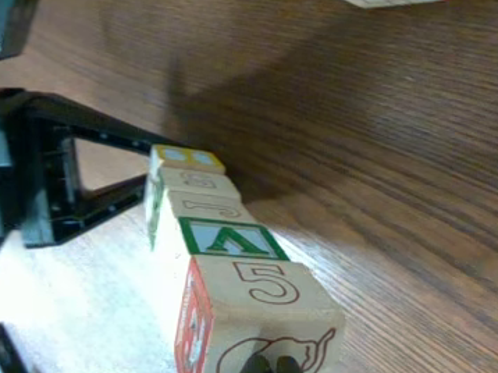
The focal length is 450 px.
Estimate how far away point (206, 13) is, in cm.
22.8
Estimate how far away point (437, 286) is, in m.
0.151
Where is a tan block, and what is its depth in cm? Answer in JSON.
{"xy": [260, 309], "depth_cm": 9.4}
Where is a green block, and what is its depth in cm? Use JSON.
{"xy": [217, 238], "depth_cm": 12.6}
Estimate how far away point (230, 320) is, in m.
0.091
